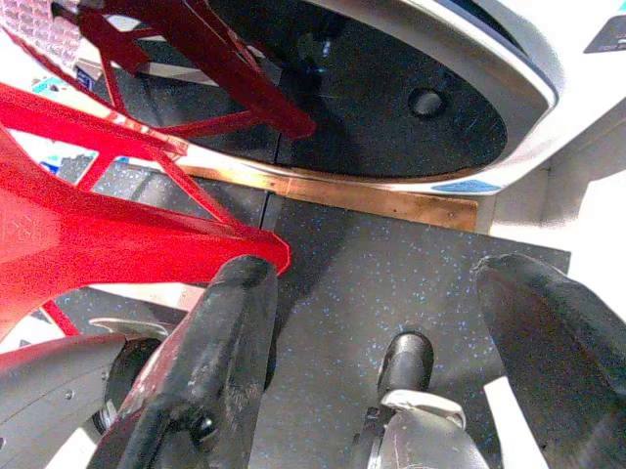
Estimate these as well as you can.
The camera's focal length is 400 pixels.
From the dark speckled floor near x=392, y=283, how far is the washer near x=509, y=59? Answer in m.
0.468m.
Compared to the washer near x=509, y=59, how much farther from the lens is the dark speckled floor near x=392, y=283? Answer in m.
0.436m.
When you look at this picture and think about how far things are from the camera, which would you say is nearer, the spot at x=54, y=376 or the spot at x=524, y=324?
The spot at x=524, y=324.
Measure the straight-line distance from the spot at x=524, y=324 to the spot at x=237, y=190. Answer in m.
0.648m.
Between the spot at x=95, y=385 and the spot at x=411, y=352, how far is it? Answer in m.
0.433m.
